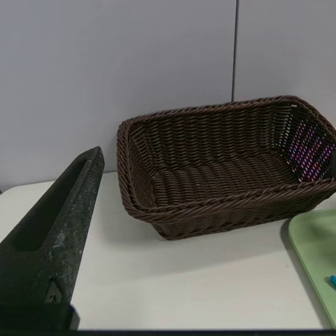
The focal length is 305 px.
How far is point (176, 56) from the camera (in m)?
0.418
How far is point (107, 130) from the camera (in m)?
0.475
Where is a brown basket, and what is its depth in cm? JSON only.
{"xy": [221, 161], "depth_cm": 51.9}
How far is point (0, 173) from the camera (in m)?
0.492
